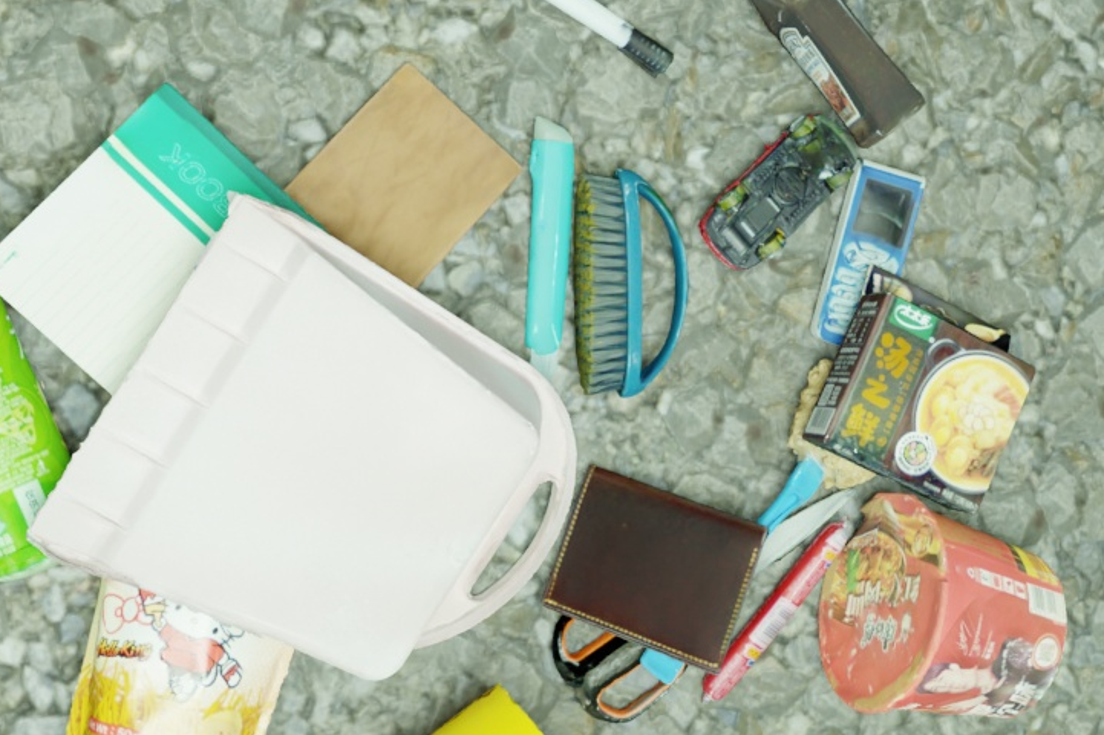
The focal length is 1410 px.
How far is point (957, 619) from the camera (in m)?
0.84
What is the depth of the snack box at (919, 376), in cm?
88.8
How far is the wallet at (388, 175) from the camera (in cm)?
86.9
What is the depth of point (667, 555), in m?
0.87
